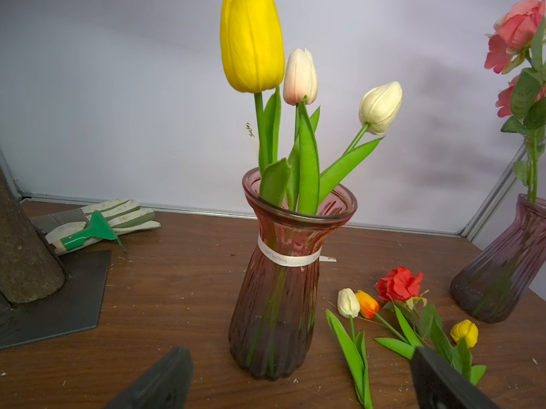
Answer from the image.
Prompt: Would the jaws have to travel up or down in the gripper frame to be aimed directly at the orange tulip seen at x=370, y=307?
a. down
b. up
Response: a. down

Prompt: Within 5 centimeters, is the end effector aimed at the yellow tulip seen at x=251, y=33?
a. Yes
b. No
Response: b. No

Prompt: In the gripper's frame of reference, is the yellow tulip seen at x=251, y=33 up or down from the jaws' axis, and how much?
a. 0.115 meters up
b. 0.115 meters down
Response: a. 0.115 meters up

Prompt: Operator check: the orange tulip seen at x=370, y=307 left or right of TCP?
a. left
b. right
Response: b. right

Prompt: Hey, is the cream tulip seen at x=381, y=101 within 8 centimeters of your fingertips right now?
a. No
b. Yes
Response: a. No

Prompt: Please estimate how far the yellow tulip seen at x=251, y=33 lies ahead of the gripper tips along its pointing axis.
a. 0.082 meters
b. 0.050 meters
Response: a. 0.082 meters

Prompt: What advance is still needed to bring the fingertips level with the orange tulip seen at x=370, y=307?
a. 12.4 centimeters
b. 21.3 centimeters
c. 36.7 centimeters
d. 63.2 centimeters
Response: b. 21.3 centimeters

